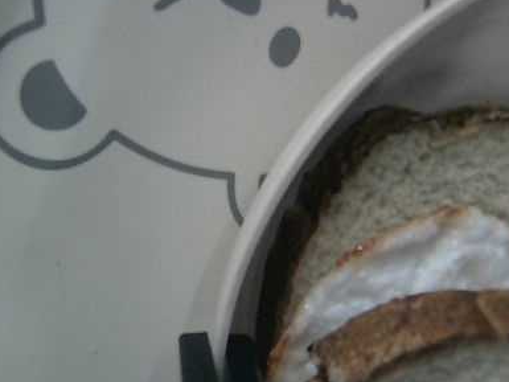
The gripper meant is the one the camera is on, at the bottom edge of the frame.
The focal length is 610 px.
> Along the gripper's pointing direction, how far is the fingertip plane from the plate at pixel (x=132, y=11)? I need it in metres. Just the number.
0.016
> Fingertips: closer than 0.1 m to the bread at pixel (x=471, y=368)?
Yes
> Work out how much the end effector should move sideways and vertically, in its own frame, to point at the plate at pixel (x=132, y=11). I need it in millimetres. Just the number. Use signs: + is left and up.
[21, 96]
